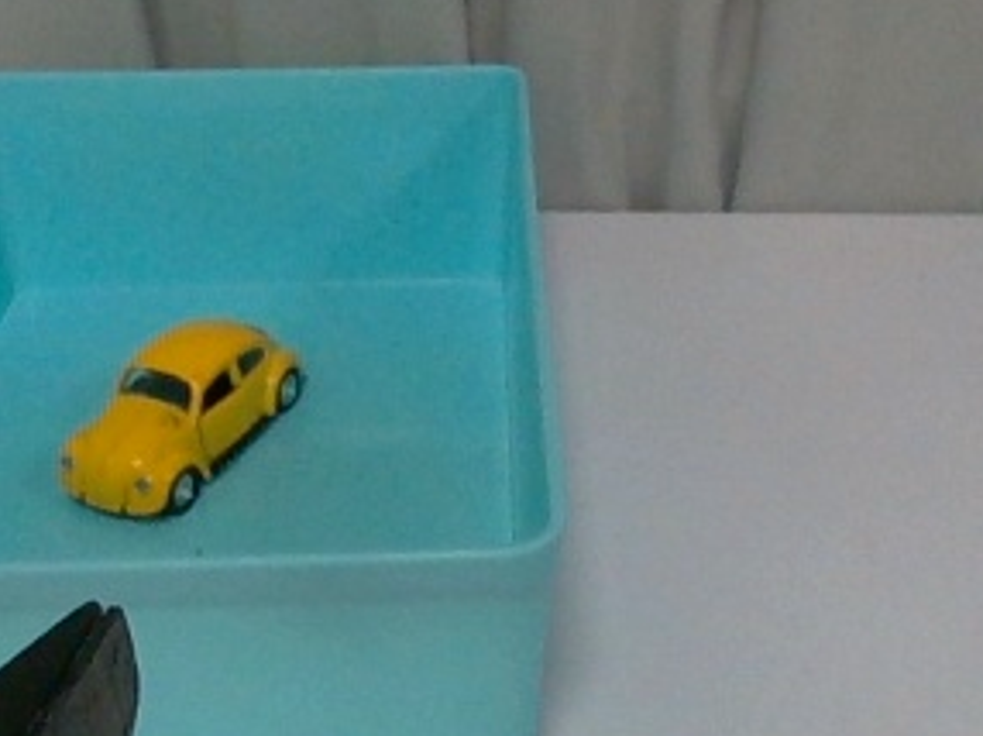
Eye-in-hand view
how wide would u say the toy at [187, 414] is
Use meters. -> 0.047 m
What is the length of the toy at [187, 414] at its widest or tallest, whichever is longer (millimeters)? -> 90 mm
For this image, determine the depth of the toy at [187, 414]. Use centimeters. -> 47.5 cm
